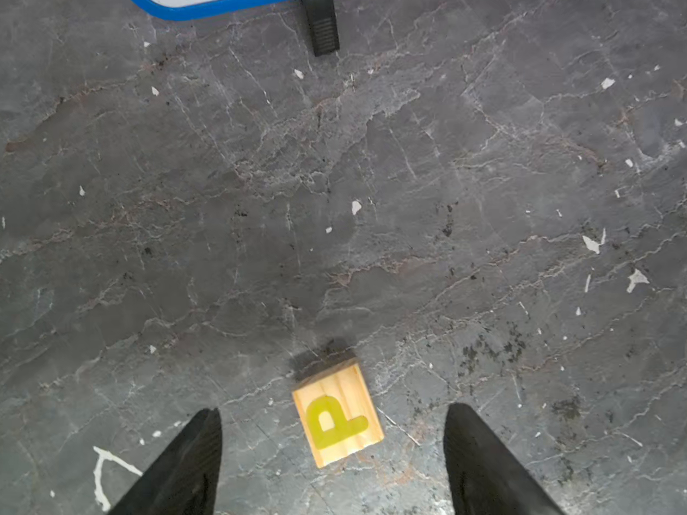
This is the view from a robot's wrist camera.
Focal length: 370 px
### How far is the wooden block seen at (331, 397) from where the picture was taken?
150 millimeters from the camera.

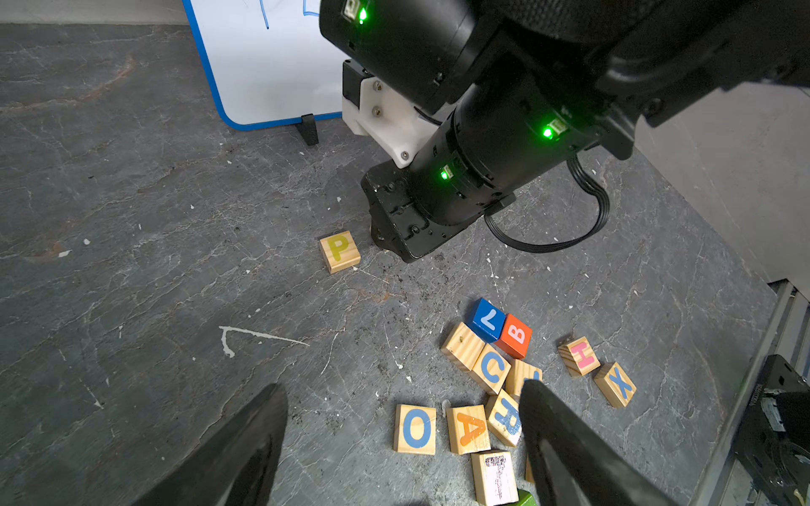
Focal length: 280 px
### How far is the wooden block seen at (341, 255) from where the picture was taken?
264 millimeters from the camera.

